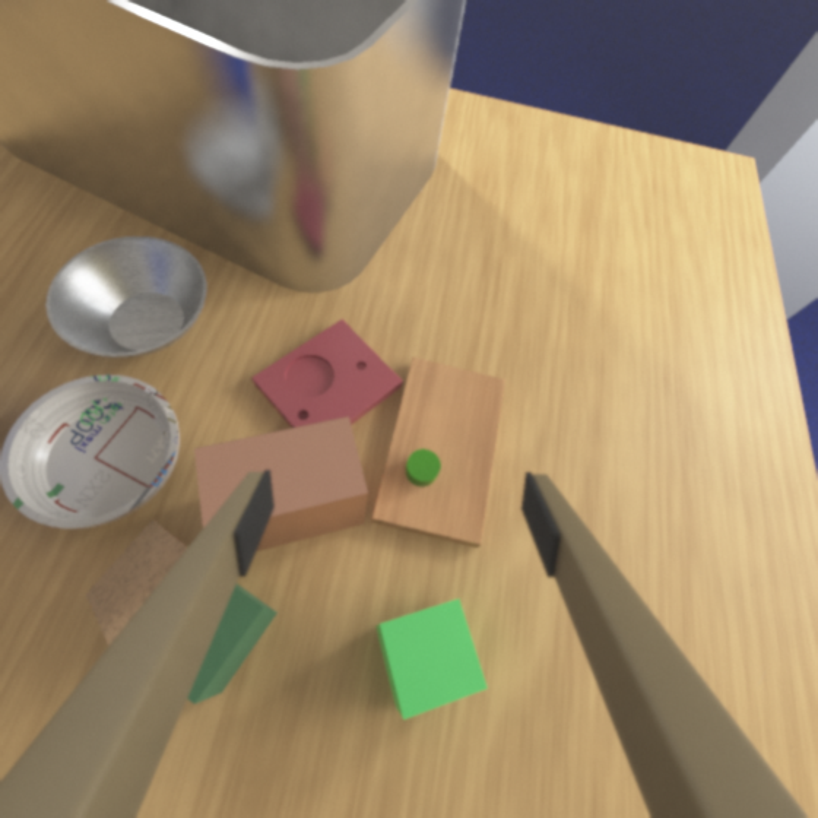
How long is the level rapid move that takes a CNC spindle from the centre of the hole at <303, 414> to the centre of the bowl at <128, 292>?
~15.2 cm
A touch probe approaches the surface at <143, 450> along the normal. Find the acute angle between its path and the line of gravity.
~0°
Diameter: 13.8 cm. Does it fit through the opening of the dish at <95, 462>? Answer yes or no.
no
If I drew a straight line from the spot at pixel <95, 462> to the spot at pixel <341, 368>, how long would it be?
~18.4 cm
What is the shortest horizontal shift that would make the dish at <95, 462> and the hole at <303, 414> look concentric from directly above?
~13.8 cm
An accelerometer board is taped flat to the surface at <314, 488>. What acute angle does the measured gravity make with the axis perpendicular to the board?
~0°
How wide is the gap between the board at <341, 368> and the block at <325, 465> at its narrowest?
~1.2 cm
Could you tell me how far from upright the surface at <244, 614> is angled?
~89°
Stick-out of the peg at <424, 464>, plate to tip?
~1.4 cm
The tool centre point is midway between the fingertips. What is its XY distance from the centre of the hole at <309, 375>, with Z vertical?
~15.3 cm
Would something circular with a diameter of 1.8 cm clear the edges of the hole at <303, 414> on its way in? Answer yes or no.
no
